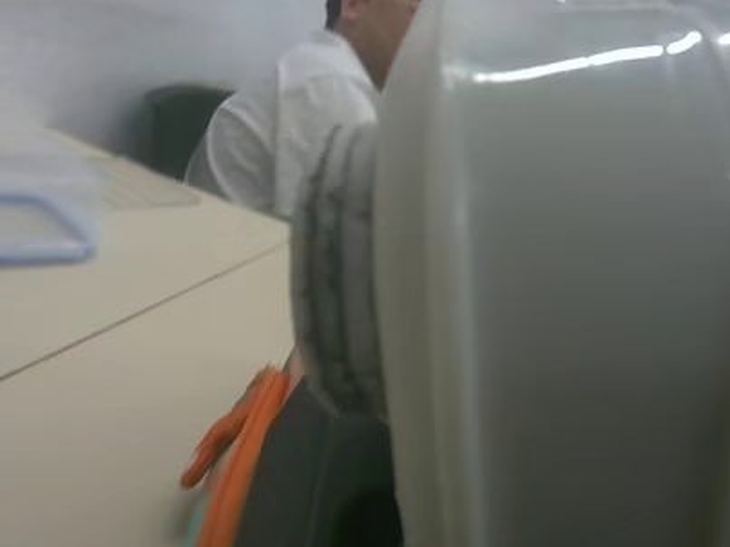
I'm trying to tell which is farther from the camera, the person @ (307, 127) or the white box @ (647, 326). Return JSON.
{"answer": "person"}
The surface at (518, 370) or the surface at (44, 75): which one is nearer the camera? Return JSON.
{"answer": "surface at (518, 370)"}
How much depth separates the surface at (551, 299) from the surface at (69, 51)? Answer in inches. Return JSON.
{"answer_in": 35.1}
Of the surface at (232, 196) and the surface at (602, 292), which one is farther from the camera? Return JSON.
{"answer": "surface at (232, 196)"}
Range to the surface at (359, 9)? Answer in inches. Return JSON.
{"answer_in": 40.6}
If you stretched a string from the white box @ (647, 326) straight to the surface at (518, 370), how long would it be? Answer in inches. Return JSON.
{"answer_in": 0.4}
